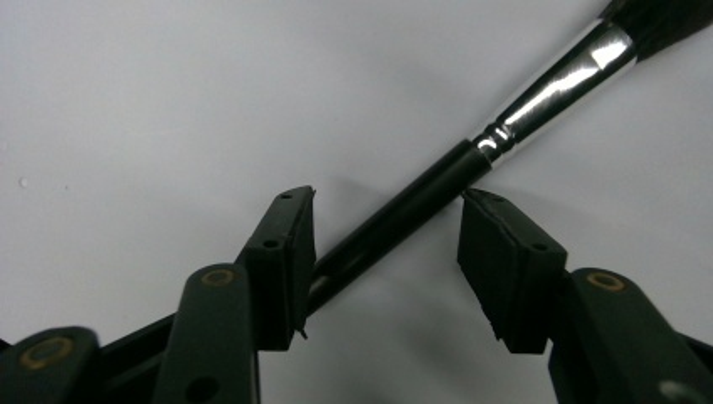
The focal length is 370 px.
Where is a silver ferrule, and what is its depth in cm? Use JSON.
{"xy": [601, 56], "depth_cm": 9.4}
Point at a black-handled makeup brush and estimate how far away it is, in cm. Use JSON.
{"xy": [638, 27], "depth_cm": 9.2}
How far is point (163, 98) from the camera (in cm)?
12.0
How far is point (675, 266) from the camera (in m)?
0.105
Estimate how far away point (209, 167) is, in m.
0.120
